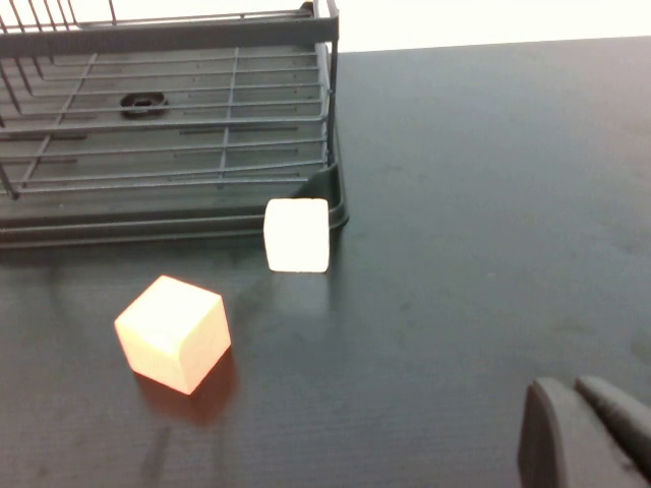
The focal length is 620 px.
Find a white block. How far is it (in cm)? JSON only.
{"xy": [297, 234], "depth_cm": 37.2}
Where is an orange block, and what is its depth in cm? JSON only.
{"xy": [171, 331], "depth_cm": 29.7}
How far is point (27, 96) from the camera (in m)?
0.554
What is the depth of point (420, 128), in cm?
52.3
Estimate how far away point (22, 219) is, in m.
0.402
